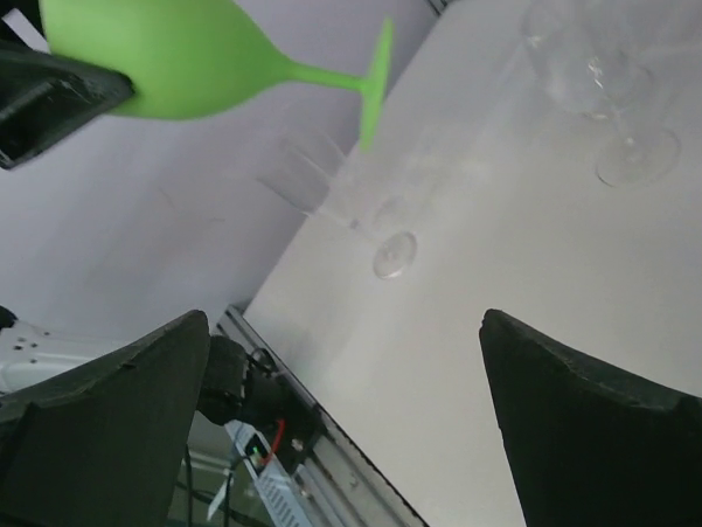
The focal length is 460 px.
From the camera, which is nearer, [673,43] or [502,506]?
[502,506]

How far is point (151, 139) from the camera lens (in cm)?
73.0

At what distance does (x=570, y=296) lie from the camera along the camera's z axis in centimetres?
40.5

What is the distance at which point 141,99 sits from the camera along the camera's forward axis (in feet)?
0.795

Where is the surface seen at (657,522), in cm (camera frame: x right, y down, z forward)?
(4.6, 3.9, 6.8)

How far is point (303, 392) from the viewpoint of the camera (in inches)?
23.31

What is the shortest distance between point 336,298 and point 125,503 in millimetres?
555

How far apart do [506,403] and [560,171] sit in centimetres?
42.4

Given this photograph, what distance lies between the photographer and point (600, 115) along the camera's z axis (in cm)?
48.0

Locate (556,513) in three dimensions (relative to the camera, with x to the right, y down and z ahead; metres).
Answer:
(0.044, 0.054, 0.097)

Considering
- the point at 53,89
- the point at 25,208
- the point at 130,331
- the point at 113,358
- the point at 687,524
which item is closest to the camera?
the point at 687,524

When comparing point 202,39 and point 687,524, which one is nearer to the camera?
point 687,524

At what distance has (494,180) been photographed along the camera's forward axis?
0.546 meters

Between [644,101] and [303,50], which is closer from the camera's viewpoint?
[644,101]

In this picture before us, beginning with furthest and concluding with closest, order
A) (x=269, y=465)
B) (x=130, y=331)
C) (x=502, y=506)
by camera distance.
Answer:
(x=130, y=331)
(x=269, y=465)
(x=502, y=506)

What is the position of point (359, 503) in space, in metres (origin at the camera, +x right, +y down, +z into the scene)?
(0.008, 0.238, 0.450)

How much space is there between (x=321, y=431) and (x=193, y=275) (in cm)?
42.0

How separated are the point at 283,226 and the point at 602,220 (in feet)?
1.936

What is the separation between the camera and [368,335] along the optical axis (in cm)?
56.3

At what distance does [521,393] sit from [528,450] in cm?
1.4

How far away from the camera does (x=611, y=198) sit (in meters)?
0.426

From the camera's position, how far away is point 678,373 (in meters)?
0.320

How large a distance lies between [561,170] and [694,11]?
0.676ft
